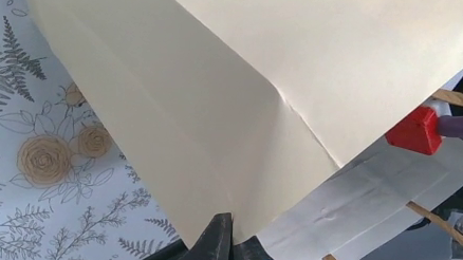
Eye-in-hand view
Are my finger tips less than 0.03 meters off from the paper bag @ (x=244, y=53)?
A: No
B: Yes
A
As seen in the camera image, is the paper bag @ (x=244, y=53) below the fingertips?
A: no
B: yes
A
